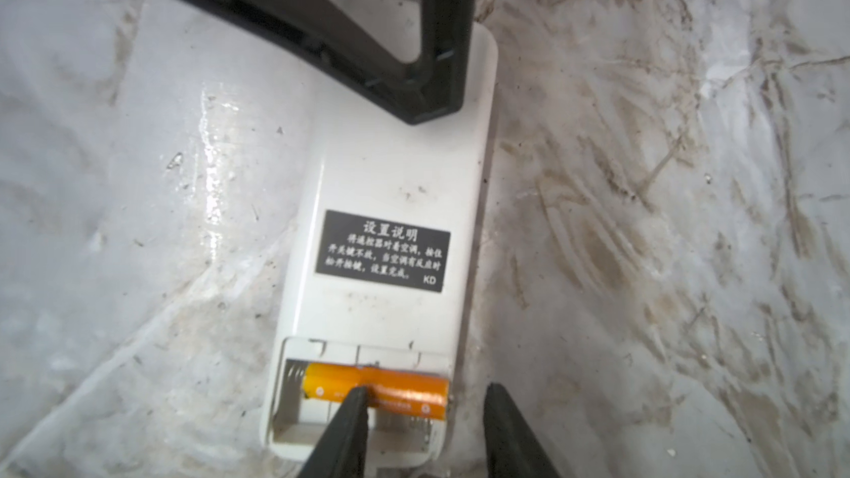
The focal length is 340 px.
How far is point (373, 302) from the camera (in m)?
0.098
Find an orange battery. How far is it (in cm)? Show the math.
Pixel: (413, 394)
Endpoints: (303, 378), (447, 399)
Size in pixels = sqrt((447 - 303)^2 + (399 - 378)^2) = 146 px
True size ≈ 4.1 cm
Depth = focal length * true size / size in pixels = 340 * 4.1 / 146 = 9.5 cm
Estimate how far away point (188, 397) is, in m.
0.104
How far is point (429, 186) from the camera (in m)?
0.105
